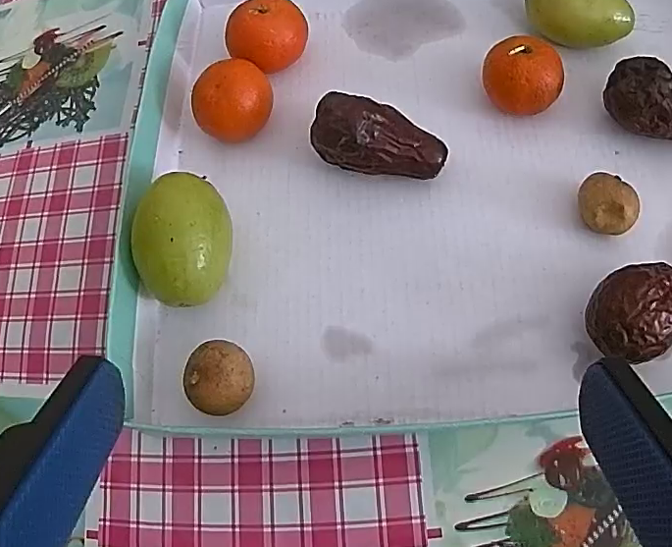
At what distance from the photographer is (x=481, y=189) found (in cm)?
22.5

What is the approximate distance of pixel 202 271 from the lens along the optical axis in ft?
0.659

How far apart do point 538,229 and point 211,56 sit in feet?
0.548

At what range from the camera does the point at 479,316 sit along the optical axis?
8.15 inches

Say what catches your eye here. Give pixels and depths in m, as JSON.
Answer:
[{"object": "shallow teal-rimmed tray", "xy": [165, 73], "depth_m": 0.246}]

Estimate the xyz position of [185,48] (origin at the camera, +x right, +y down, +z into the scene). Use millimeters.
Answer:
(-71, -103, 262)

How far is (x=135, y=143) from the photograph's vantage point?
223 mm

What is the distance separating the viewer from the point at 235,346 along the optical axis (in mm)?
198

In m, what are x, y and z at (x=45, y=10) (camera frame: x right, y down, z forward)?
(-0.173, -0.150, 0.301)

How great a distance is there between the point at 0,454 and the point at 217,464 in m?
0.129

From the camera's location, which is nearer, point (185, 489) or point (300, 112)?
point (185, 489)

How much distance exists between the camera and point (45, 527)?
77 mm

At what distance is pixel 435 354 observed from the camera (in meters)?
0.204

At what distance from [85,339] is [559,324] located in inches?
7.03

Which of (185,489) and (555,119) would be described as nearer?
(185,489)

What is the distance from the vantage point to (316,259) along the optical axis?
0.222 meters

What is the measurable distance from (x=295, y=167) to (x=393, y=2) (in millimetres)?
101

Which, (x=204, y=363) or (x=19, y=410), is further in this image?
(x=19, y=410)
